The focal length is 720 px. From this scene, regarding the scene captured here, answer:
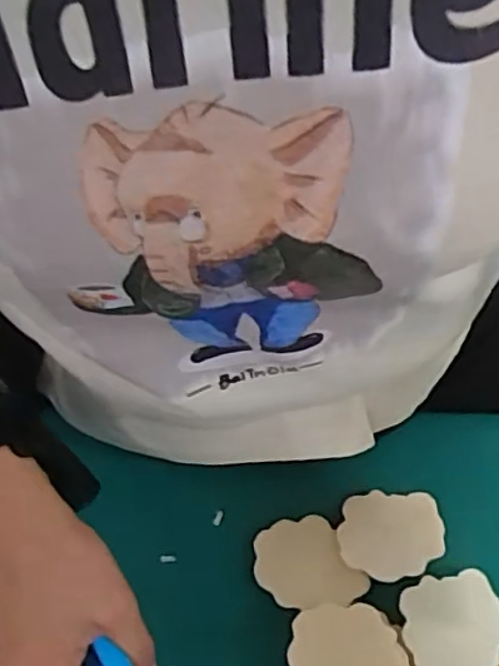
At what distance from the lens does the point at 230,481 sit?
0.458 metres

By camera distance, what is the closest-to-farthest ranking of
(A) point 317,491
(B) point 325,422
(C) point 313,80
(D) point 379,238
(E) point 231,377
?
(C) point 313,80
(D) point 379,238
(E) point 231,377
(B) point 325,422
(A) point 317,491

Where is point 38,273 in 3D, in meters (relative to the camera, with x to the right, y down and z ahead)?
(-0.066, -0.018, 0.224)

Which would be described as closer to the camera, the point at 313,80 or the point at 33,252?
the point at 313,80

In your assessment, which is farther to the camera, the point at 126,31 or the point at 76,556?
the point at 76,556

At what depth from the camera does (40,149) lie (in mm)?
198

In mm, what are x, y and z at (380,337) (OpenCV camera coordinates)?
(54, 2, 302)

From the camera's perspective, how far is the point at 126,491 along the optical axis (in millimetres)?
446

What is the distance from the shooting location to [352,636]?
0.386 m

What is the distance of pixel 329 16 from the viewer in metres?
0.176

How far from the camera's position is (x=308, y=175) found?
7.74 inches

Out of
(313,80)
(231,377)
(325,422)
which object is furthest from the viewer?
(325,422)

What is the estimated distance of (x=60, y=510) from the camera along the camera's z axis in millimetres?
336

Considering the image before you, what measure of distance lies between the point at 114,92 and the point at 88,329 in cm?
10.3

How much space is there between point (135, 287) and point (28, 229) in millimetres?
38

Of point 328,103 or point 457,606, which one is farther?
point 457,606

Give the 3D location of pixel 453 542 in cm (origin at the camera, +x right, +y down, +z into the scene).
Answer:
(12.2, 12.6, 43.1)

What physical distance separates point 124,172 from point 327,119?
5.6cm

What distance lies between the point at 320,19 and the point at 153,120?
4.9 cm

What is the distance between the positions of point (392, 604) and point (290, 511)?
82 millimetres

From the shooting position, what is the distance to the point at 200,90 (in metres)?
0.189

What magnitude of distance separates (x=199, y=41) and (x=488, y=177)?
0.267 ft

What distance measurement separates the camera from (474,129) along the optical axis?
18.6cm
